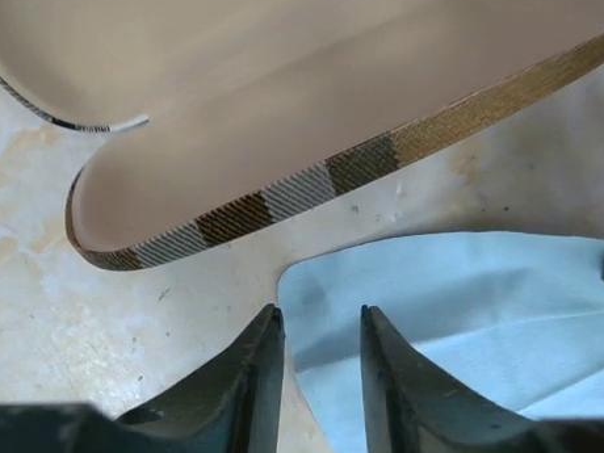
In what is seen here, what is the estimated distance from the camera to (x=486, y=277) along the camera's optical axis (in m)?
0.176

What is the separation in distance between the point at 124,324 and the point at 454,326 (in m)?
0.114

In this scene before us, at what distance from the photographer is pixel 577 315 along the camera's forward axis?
17.8 centimetres

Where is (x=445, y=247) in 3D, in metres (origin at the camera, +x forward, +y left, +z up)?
(0.175, -0.050, -0.007)

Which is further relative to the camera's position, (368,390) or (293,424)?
(293,424)

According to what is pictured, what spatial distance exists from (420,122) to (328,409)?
0.356 feet

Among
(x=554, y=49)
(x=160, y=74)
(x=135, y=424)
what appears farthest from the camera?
(x=160, y=74)

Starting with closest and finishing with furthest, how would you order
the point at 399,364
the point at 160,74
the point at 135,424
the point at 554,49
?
the point at 135,424, the point at 399,364, the point at 554,49, the point at 160,74

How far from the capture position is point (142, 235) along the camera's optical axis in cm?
12.1

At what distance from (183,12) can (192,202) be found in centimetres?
7.3

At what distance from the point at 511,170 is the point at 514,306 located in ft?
0.157

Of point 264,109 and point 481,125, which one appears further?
point 264,109

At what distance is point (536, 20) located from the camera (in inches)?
5.35

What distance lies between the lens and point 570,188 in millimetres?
175

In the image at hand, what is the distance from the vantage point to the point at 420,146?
0.121 m

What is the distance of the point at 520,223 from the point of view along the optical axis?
0.175 m

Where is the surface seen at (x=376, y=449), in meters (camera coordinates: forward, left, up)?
(0.098, -0.015, -0.044)

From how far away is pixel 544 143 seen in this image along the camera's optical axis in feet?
0.570

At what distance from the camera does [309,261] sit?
174 millimetres

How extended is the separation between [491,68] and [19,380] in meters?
0.176

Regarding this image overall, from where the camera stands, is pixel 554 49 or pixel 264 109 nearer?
pixel 554 49

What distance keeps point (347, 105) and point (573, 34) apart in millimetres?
71

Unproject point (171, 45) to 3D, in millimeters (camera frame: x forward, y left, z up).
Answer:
(168, 42, 58)
